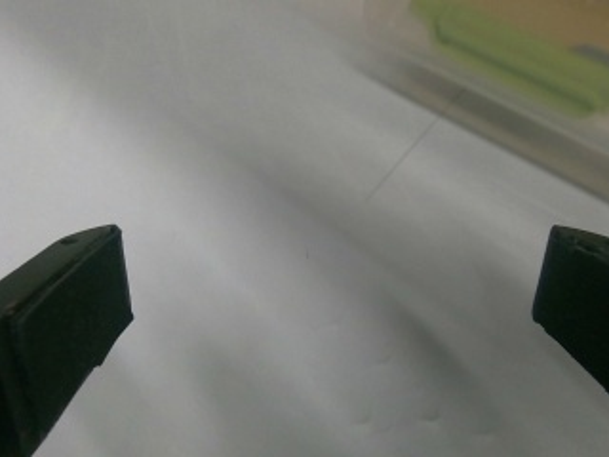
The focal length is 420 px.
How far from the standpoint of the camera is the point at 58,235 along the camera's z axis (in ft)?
0.44

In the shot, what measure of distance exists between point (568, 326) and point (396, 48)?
138 mm

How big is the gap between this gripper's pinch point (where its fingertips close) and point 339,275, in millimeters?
18

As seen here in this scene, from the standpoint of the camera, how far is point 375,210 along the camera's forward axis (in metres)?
0.14

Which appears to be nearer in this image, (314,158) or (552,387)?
(552,387)

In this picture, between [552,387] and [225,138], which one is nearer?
[552,387]

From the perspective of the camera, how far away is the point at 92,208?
0.14m

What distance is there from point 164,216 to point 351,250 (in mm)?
63

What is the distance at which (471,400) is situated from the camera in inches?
4.36

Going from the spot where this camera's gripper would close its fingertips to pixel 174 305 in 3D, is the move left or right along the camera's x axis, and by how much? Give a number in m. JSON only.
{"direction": "left", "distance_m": 0.045}

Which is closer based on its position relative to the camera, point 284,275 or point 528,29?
point 284,275

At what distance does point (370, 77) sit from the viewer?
16.8 cm

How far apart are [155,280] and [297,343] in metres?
0.05

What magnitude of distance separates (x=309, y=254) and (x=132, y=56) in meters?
0.12

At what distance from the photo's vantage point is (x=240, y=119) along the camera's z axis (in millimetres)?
158

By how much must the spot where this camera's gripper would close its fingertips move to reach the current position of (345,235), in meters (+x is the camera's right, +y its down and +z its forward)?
(0.007, -0.004, 0.022)

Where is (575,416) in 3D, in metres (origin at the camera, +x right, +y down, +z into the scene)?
(0.071, 0.049, 0.109)

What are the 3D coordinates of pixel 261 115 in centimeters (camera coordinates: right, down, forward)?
(-1.7, -4.3, 15.9)

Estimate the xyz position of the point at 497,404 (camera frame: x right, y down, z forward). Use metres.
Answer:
(0.051, 0.047, 0.110)

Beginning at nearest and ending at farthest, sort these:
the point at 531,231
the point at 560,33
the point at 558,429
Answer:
the point at 558,429, the point at 531,231, the point at 560,33

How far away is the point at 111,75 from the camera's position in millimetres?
170

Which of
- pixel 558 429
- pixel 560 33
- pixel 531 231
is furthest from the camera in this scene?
pixel 560 33

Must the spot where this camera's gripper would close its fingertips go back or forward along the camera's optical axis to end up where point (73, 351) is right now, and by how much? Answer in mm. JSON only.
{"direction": "back", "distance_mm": 42}

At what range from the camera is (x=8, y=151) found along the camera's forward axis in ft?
0.49

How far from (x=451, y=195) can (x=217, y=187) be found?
0.262 feet

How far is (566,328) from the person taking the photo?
0.08m

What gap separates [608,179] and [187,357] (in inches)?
5.90
